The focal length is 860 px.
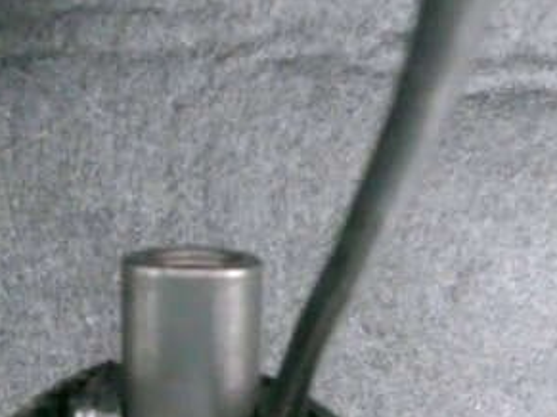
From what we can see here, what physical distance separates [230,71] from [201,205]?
3.0cm

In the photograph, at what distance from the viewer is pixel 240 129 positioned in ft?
0.58

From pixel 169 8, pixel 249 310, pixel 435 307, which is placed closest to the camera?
pixel 249 310

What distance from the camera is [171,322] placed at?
0.346 feet

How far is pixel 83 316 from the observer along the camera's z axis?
19.4 cm

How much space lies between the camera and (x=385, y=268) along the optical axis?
7.48 inches

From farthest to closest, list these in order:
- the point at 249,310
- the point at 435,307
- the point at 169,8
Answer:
the point at 435,307
the point at 169,8
the point at 249,310

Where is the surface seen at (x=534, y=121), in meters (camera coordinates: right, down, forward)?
(0.051, -0.017, 0.177)

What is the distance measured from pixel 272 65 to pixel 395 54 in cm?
2.4

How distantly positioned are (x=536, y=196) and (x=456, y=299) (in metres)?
0.03

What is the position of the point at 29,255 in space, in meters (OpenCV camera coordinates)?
(-0.055, 0.010, 0.188)

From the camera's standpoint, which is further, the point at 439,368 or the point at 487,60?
the point at 439,368

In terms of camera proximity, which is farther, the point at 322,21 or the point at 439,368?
the point at 439,368

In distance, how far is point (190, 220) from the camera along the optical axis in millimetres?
185

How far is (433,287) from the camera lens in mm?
192

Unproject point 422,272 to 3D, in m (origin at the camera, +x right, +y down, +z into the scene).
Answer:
(0.031, 0.014, 0.191)

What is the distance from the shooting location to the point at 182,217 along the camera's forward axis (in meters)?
0.18

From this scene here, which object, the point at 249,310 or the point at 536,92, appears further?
the point at 536,92

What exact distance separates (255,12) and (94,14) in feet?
0.10

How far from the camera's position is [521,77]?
173 millimetres

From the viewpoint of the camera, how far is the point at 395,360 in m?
0.20

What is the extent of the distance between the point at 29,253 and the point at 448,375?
0.328 feet
